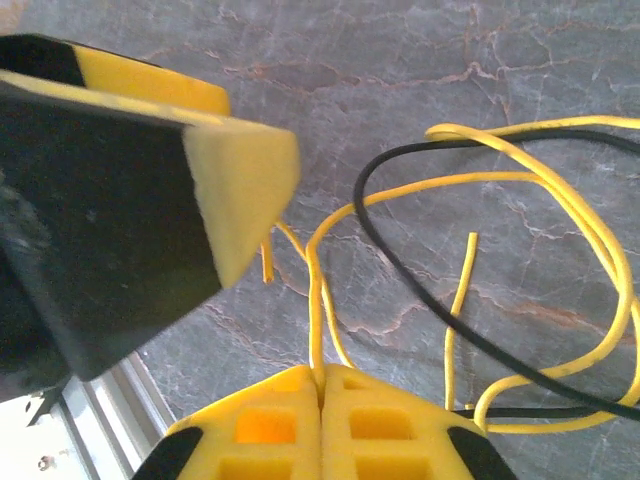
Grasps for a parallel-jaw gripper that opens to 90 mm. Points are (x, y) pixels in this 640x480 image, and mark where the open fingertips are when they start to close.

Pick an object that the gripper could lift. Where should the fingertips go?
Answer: [[291, 247], [351, 372]]

